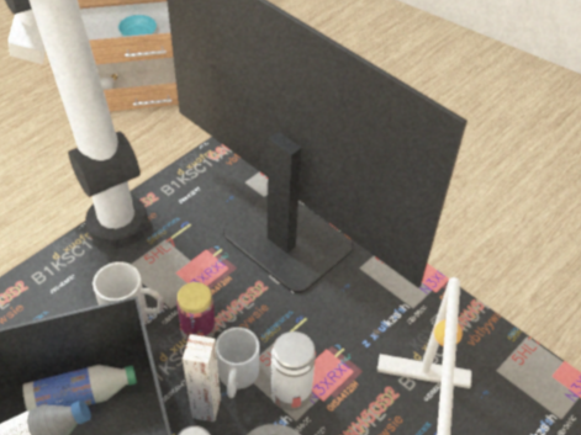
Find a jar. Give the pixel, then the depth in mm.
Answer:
[196,311], 1288 mm

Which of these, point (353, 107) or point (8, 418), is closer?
point (353, 107)

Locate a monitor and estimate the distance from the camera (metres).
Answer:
(309, 131), 1.258 metres

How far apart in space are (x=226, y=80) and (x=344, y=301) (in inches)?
17.98

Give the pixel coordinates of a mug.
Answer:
[237, 351]

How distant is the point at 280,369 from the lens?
1190 millimetres

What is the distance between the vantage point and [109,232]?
1.481m

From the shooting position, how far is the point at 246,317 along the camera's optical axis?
1406 millimetres

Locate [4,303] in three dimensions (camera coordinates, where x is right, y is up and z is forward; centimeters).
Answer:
(-52.5, -15.8, 141.0)

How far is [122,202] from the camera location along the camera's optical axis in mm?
1448

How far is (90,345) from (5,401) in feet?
0.562

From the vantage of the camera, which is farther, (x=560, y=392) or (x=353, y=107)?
(x=560, y=392)

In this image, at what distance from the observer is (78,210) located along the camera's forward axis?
270.8 centimetres

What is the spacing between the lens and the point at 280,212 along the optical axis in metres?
1.419

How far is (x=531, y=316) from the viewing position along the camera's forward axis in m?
2.475

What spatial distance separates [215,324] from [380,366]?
0.989 feet

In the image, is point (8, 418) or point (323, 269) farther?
point (323, 269)

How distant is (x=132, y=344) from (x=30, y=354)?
0.168 m

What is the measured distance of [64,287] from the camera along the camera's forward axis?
4.713ft

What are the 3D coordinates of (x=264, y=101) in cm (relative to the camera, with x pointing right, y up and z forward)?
(-4.4, 19.5, 130.3)
